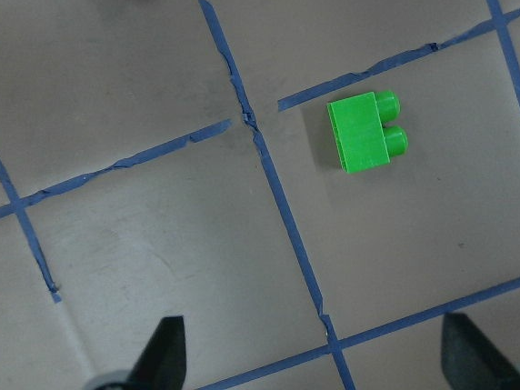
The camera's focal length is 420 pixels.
**Looking at the image, does the green block sit to the right of the end effector? Answer in JSON.**
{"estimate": true}

**Which way, up or down in its own camera frame, should the end effector shift to point directly at the green block? Answer in JSON.**
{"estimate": "up"}

**If I'm looking through this camera, how far away is the green block in m? A rough figure will do. Answer in JSON.**
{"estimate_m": 0.36}

